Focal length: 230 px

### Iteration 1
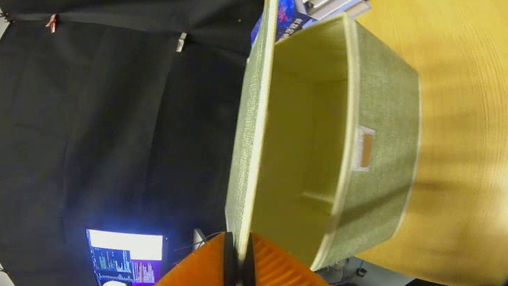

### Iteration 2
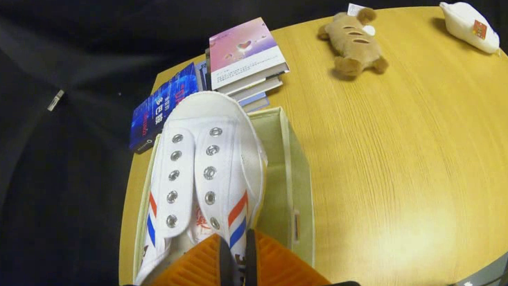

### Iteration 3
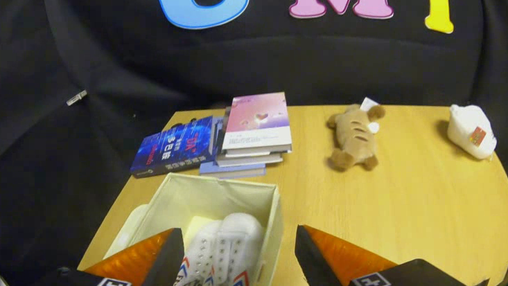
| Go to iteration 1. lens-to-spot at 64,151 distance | 74.9 cm |
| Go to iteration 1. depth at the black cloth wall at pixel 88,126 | 80.7 cm |
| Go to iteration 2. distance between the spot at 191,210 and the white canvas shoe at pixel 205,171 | 3.1 cm |
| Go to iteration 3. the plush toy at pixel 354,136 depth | 52.0 cm |
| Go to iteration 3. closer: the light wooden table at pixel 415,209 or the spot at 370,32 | the light wooden table at pixel 415,209 |
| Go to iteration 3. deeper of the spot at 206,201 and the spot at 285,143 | the spot at 285,143 |
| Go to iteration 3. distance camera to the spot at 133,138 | 100.9 cm |
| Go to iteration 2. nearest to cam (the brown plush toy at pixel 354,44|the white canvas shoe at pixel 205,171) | the white canvas shoe |
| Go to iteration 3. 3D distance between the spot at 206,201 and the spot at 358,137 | 38.6 cm |
